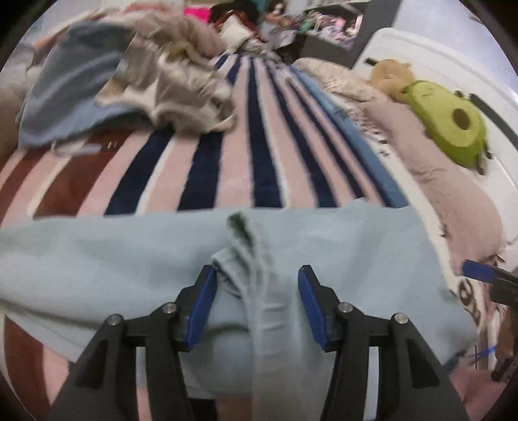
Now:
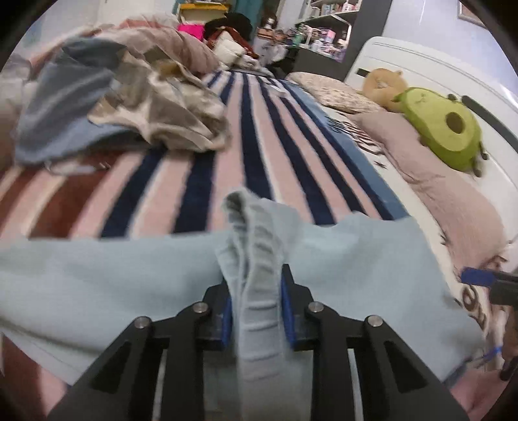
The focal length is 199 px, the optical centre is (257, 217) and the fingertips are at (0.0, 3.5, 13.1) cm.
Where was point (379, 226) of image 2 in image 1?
[381, 214]
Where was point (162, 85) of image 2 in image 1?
[170, 68]
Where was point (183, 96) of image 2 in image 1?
[190, 78]
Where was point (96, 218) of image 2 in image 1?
[102, 195]
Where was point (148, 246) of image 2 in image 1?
[154, 223]
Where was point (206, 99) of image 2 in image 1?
[213, 82]
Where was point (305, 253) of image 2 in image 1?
[310, 244]
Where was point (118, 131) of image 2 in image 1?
[124, 112]
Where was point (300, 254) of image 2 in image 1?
[305, 246]
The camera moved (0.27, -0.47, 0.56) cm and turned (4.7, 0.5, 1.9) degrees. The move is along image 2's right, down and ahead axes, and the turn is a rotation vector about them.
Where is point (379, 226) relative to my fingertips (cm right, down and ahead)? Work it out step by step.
Match in image 1: (381, 214)
Lens distortion: too large to triangulate
Estimated depth ≈ 20.3 cm
Right of the camera ≈ 14.4 cm
Down from the camera ≈ 1.0 cm
From the fingertips = (right, down, depth) − fingertips = (14.4, 1.0, 20.3) − (0.0, 3.5, 13.1) = (14.4, -2.5, 7.2) cm
Between the fingers? no
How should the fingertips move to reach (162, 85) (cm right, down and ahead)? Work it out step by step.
Match in image 1: (170, 68)
Lens distortion: too large to triangulate
Estimated depth ≈ 19.6 cm
Right of the camera ≈ -12.4 cm
Down from the camera ≈ -17.3 cm
From the fingertips = (right, down, depth) − fingertips = (-12.4, -17.3, 19.6) − (0.0, 3.5, 13.1) = (-12.4, -20.8, 6.5) cm
Between the fingers? no
